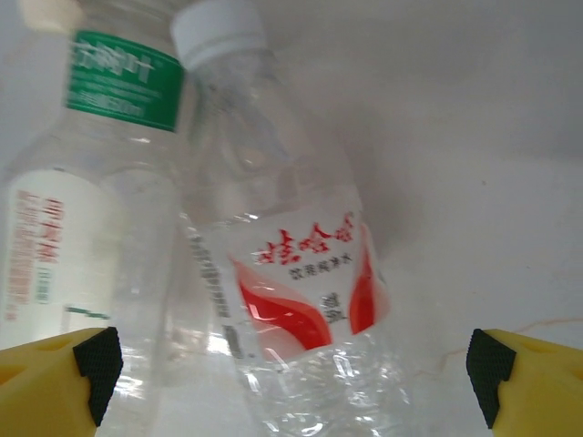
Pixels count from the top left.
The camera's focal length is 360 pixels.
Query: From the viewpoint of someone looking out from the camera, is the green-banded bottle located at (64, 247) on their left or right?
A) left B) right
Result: A) left
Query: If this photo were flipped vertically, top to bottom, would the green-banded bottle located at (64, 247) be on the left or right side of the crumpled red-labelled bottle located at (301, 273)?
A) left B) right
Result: A) left
